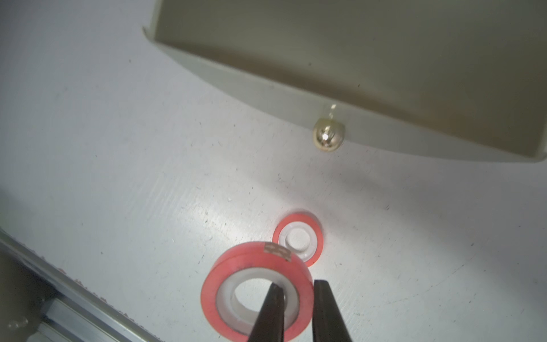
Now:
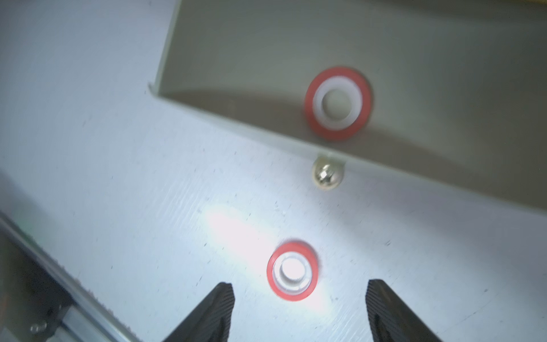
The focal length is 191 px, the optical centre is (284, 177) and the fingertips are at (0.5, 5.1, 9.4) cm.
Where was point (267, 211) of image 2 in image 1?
[270, 183]
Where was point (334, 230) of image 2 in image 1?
[337, 199]
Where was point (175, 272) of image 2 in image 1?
[174, 252]
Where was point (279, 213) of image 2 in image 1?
[282, 185]
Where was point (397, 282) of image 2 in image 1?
[396, 244]
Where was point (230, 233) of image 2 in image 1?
[232, 208]
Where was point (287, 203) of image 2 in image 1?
[290, 175]
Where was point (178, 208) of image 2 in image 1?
[174, 186]
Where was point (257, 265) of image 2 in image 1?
[262, 238]
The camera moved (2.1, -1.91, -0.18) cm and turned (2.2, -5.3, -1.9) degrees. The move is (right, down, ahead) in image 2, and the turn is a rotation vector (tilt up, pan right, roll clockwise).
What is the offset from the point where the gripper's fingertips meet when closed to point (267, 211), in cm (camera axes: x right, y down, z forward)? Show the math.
Same point in image 1: (270, 183)
Lens distortion: small, but non-square pixels can throw off triangulation
Depth ≈ 19.6 cm
Right of the camera ≈ -1.7 cm
Down from the camera ≈ 3.2 cm
Offset = (right, down, depth) - fingertips = (-1.7, 3.2, 19.6) - (0.5, 5.1, 9.4) = (-2.2, -1.9, 10.2) cm
Is that point where the fingertips would close? no
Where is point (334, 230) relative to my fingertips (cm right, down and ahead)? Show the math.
Same point in image 1: (337, 199)
Lens distortion: small
Corrected for the turn = (337, 199) rotated by (-2.2, 5.3, 1.9) degrees = (356, 209)
Disparity in x = 356 - 334 = 22 px
Pixels from centre = 356 - 284 = 72 px
Depth = (focal length · move right - pixels from centre · move ahead) / disparity = (191 · 2.1 - 72 · (-0.18)) / 22 = (401.1 - (-12.96)) / 22 = 414.06 / 22 = 18.8 cm
Right of the camera ≈ 4.9 cm
Down from the camera ≈ 4.9 cm
Offset = (right, down, depth) - fingertips = (4.9, 4.9, 18.8) - (0.5, 5.1, 9.4) = (4.4, -0.2, 9.4) cm
Is that point where the fingertips would close? no
